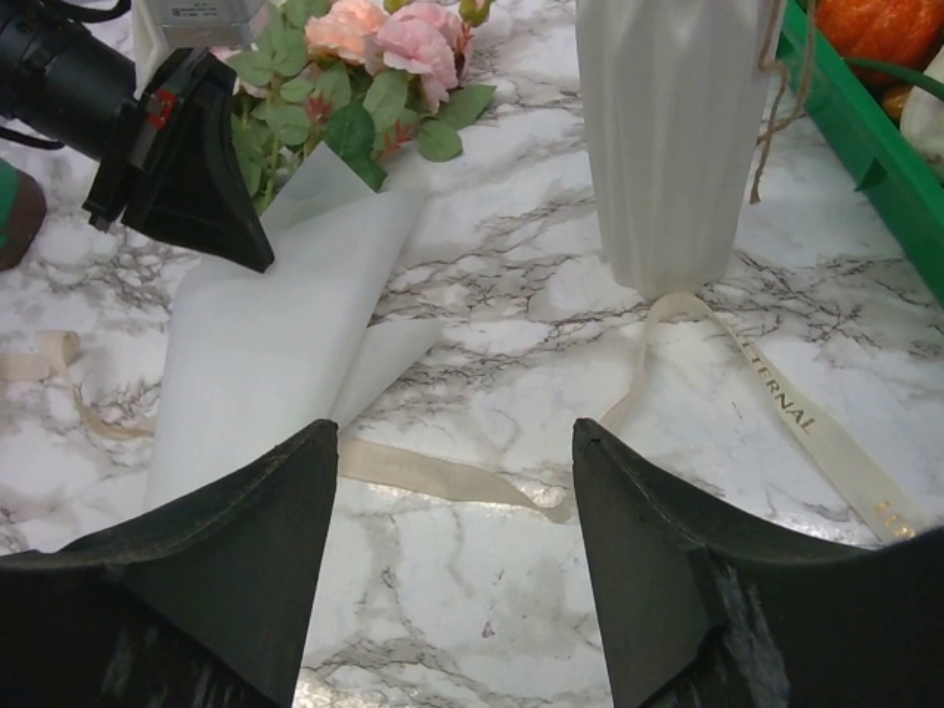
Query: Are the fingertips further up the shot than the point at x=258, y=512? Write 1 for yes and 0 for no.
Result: 1
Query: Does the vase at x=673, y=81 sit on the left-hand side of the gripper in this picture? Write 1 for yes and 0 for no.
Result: 0
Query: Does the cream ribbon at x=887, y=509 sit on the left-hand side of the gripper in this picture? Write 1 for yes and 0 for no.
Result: 0
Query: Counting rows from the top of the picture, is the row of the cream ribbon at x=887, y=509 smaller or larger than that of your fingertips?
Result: Larger
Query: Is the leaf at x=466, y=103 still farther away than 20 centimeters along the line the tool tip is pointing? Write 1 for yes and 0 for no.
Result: 1
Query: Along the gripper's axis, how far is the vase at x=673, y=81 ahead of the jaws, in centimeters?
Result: Roughly 13.7 centimeters
